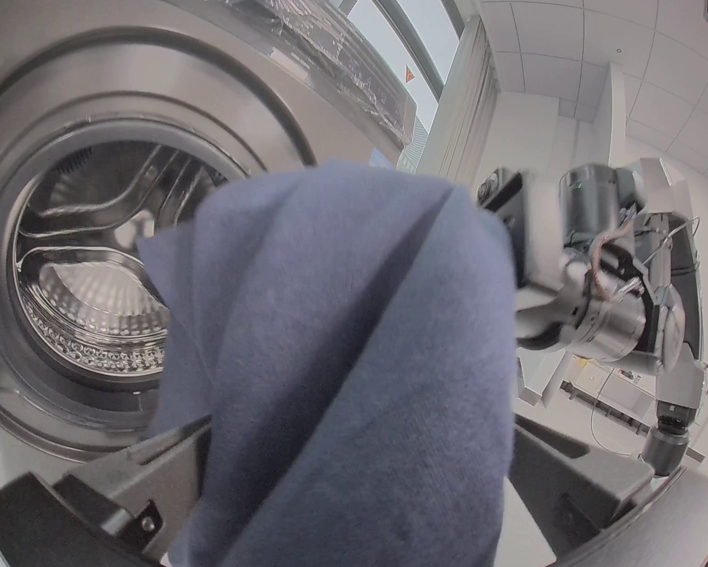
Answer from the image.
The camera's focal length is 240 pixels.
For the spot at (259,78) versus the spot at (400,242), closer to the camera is the spot at (400,242).
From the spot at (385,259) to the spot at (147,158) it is 19.2 inches.
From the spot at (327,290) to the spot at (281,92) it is 8.7 inches.
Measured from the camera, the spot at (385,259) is 2.9 inches away.
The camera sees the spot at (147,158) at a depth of 12.0 inches.
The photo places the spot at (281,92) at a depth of 7.2 inches.
